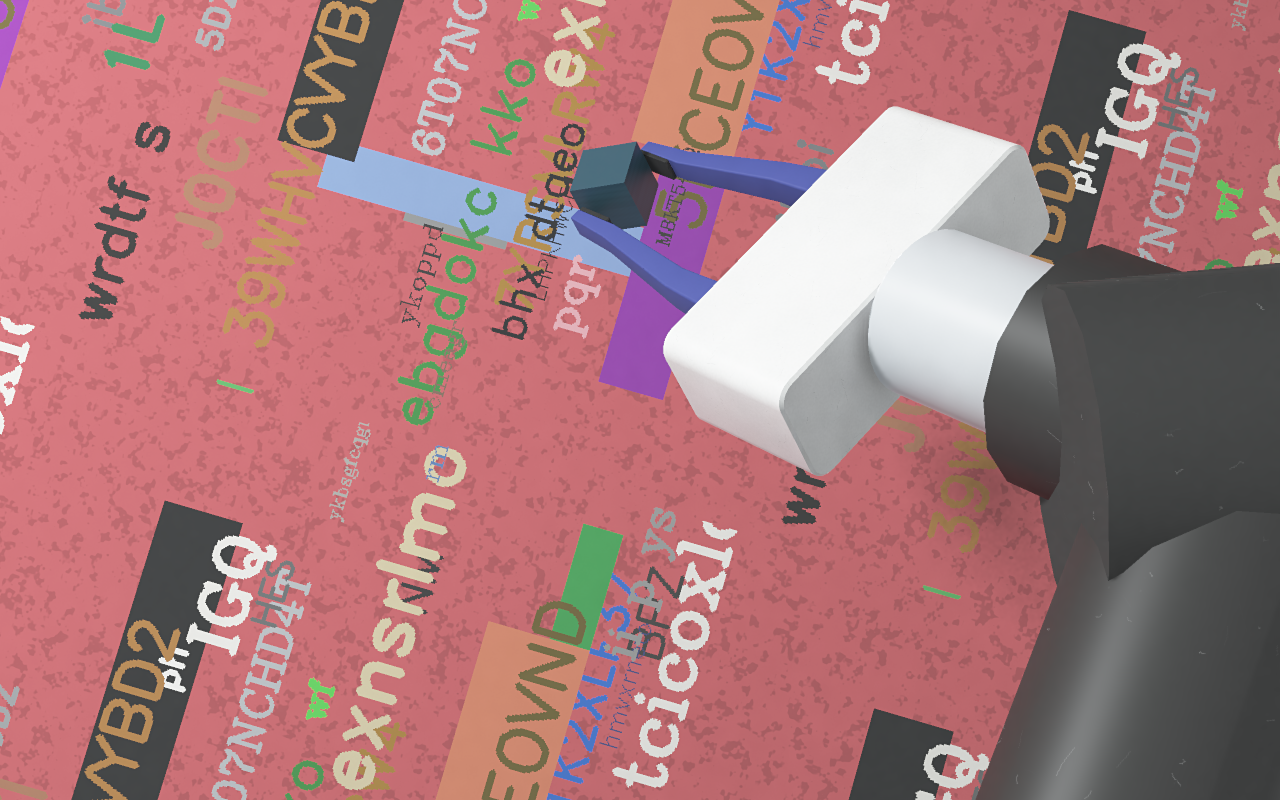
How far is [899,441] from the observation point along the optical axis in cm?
99.2

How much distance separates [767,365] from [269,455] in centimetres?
34.6

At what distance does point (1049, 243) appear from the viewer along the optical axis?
100.1 centimetres

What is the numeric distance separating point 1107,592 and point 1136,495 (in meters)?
0.028

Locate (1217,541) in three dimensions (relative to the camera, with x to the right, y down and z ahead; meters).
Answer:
(0.152, 0.037, 0.594)

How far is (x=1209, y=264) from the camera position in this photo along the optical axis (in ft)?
3.280

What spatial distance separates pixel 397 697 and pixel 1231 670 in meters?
0.479

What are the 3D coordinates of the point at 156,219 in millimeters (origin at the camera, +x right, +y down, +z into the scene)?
(-214, -80, 1002)

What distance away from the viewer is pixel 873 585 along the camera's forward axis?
986 millimetres

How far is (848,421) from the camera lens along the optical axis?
0.729m

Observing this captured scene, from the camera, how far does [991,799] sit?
59.5 cm

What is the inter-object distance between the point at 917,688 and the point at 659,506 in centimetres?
13.7

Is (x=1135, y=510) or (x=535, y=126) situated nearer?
(x=1135, y=510)

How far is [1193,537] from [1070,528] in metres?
0.057

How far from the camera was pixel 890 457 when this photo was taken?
992mm

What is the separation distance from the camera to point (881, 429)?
39.09 inches

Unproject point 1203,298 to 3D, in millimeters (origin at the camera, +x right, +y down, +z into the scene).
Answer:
(154, -28, 618)

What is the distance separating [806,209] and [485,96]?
11.34 inches

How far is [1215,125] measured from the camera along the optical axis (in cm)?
100.6

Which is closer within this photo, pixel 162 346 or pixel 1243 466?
pixel 1243 466
